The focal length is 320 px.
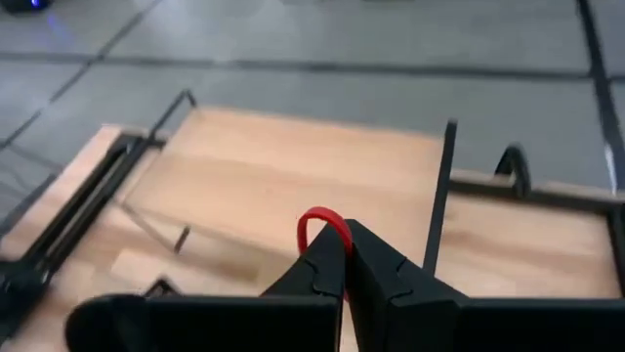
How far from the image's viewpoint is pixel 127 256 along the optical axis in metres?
0.562

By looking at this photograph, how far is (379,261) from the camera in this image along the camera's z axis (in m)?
0.072

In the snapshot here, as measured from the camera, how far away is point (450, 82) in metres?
1.844

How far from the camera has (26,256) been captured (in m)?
0.579

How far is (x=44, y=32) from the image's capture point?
3.307m

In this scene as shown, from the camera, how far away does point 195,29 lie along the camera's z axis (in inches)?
109.52

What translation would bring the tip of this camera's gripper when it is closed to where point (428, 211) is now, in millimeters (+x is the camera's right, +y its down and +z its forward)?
(115, 18, 235)

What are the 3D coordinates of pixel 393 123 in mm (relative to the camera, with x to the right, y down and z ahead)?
(441, -298, 1746)

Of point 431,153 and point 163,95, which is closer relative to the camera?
point 431,153

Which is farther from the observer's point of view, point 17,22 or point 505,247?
point 17,22

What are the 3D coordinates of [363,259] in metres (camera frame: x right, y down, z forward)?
(0.012, 0.019, 0.075)

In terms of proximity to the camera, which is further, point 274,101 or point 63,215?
point 274,101

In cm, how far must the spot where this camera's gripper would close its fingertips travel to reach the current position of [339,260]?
3.6

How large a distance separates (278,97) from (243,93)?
10.48 inches

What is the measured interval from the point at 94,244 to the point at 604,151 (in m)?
1.921

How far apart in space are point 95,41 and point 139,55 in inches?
27.39

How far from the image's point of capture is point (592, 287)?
0.401 meters

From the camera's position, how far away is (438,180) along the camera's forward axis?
1.088 feet

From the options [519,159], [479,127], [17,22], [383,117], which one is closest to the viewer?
[519,159]

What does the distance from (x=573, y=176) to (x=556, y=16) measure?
1282 millimetres

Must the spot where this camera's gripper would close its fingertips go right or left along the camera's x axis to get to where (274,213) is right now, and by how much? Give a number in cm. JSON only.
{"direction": "left", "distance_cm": 5.7}

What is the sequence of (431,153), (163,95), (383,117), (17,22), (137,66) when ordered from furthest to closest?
(17,22) > (137,66) > (163,95) > (383,117) > (431,153)

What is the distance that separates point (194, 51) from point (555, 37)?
8.299ft

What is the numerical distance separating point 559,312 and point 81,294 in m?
0.680

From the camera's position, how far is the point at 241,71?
2298mm

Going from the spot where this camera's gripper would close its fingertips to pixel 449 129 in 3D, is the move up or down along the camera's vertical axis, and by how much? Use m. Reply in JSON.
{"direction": "up", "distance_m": 0.074}

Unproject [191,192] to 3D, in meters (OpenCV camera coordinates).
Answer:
(-0.164, 0.019, 0.427)
